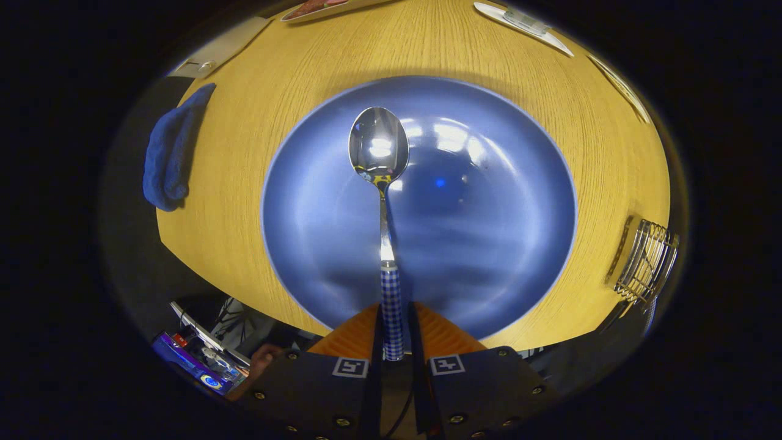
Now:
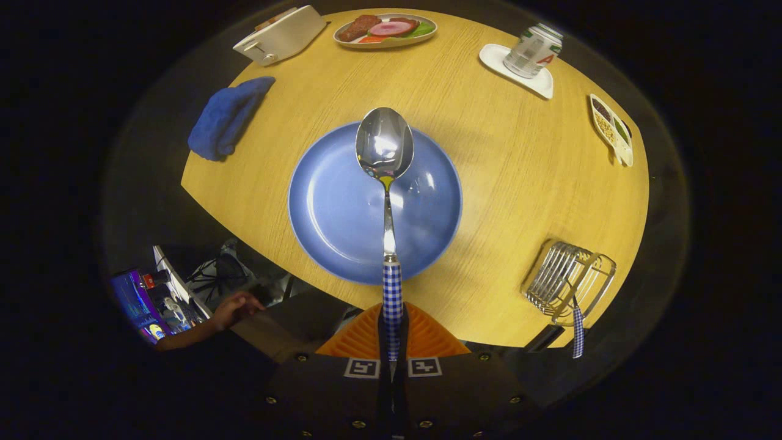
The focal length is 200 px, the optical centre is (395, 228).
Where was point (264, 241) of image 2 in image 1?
[270, 304]
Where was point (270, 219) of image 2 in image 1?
[265, 277]
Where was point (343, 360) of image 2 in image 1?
on the gripper
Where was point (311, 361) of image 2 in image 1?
on the gripper
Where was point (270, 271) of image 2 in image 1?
hidden
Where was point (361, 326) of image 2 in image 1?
on the gripper
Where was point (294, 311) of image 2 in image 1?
hidden
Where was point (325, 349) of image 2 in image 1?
on the gripper
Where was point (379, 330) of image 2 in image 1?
on the gripper
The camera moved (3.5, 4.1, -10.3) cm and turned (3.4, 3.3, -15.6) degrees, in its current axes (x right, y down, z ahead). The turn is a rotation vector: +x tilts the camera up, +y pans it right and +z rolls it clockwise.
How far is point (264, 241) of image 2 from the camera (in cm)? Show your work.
Same point in image 1: (270, 304)
Lens distortion: too large to triangulate
Depth ≈ 26.0 cm
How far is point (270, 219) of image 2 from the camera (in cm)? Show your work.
Same point in image 1: (265, 277)
Lens distortion: too large to triangulate
Depth ≈ 25.2 cm
